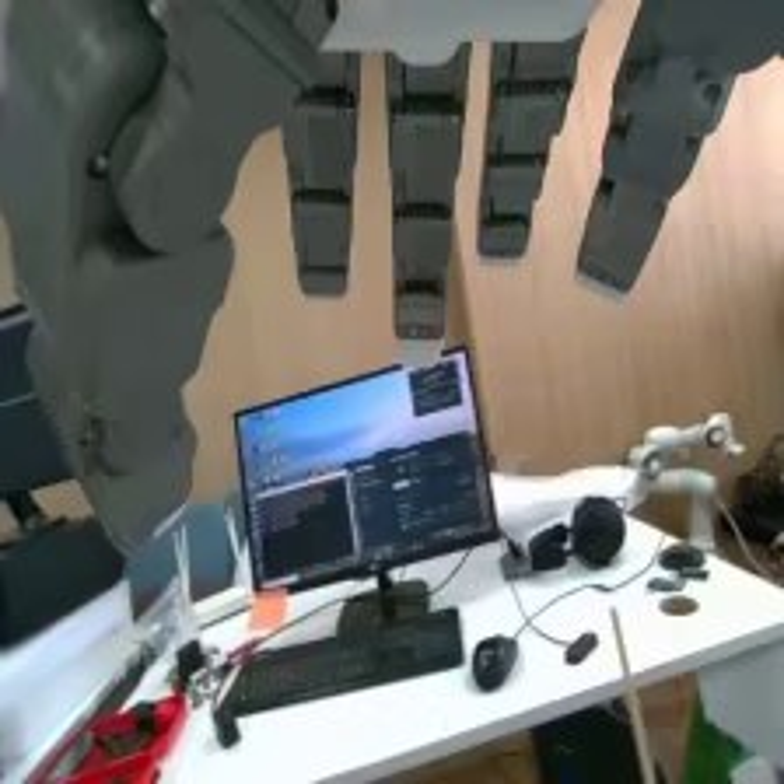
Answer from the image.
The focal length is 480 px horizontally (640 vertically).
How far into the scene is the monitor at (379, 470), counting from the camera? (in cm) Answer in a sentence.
The monitor at (379, 470) appears at a camera distance of 103.6 cm.
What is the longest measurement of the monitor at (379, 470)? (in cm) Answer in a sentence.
Judging from the image, the monitor at (379, 470) is about 51.9 cm long.
